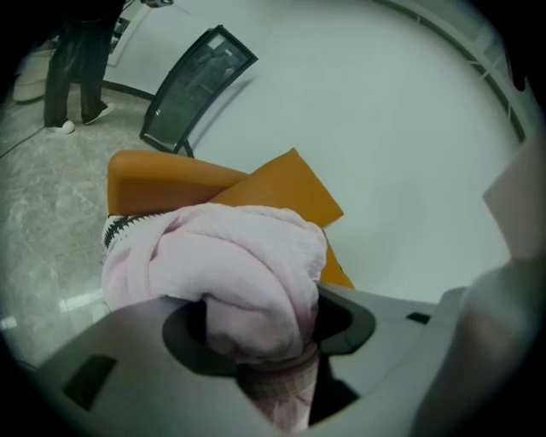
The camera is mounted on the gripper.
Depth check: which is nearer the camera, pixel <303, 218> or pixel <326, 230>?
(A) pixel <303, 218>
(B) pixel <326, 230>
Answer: A
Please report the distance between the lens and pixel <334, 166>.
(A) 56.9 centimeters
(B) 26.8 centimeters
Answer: A
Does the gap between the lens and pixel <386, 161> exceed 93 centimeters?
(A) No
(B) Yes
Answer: A
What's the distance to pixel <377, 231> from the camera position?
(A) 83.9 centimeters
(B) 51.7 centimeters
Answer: B
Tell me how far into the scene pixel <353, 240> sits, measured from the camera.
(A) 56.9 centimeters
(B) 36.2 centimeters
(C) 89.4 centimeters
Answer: A
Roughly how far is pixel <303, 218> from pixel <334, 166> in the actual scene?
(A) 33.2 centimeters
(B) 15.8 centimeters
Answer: A
